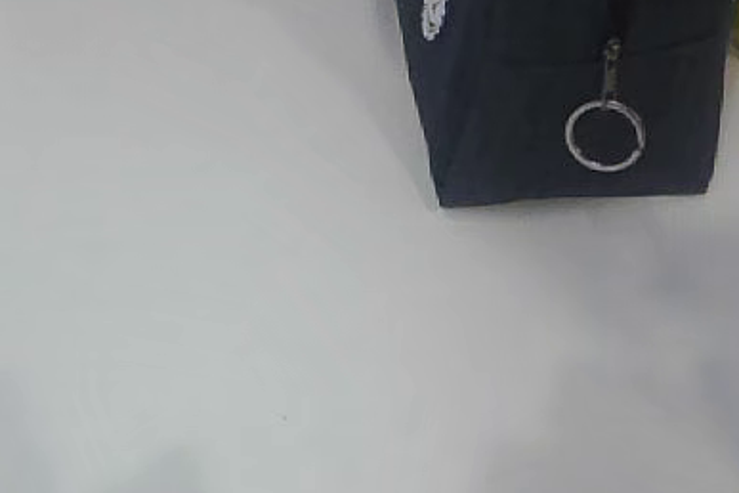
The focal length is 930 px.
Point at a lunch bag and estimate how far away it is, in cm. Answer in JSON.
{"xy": [564, 42], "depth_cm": 31.4}
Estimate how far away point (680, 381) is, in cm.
35.6
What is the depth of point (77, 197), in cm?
41.3
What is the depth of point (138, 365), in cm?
36.1
